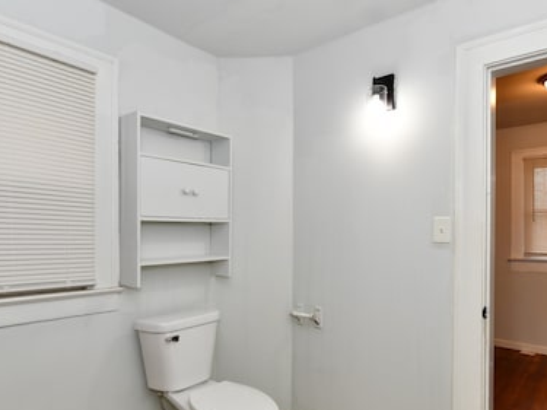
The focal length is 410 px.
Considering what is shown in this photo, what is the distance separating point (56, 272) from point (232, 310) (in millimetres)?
1051

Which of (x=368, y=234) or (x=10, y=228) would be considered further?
(x=368, y=234)

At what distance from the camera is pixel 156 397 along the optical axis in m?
2.11

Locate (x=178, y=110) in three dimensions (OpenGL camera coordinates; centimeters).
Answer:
(-54, 52, -236)

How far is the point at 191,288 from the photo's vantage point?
236cm

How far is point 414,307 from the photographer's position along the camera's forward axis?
1.95 metres

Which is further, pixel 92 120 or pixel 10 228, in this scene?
pixel 92 120

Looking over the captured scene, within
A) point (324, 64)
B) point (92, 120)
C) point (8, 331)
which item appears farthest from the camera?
point (324, 64)

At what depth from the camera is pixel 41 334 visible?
172cm

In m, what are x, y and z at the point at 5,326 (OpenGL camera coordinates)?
(-1.09, -0.50, -1.61)

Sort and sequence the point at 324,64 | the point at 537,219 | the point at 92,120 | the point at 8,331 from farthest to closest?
the point at 537,219
the point at 324,64
the point at 92,120
the point at 8,331

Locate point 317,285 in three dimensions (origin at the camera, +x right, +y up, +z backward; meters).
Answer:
(0.25, -0.48, -2.34)

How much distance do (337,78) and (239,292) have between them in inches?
54.0

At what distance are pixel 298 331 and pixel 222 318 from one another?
1.55ft

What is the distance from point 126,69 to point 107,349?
1401 millimetres

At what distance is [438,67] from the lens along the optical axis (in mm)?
1954

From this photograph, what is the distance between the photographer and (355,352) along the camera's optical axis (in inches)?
84.7

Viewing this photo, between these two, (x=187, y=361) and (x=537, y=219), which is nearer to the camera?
(x=187, y=361)

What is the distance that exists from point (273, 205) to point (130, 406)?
1354mm

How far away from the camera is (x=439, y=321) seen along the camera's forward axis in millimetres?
1857

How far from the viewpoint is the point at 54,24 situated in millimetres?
1875

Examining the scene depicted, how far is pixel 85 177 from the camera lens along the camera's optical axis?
6.20 ft

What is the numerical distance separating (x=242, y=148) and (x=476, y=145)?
1.31 metres
